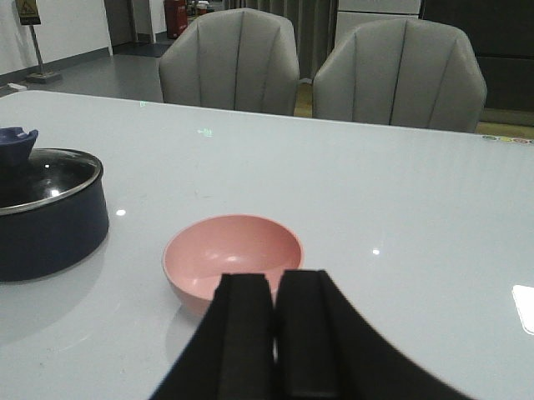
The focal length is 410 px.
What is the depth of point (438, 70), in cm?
114.3
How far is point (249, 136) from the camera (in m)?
0.817
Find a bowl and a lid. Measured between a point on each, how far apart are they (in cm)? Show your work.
Bowl: at (238, 243), depth: about 45.3 cm
Lid: at (52, 174), depth: about 45.4 cm
Gap across the image: about 21.8 cm
Depth gap = 45.4 - 45.3 = 0.1 cm
Distance = sqrt(gap across the image^2 + depth gap^2) = sqrt(21.8^2 + 0.1^2) = 21.8 cm
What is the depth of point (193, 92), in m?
1.356
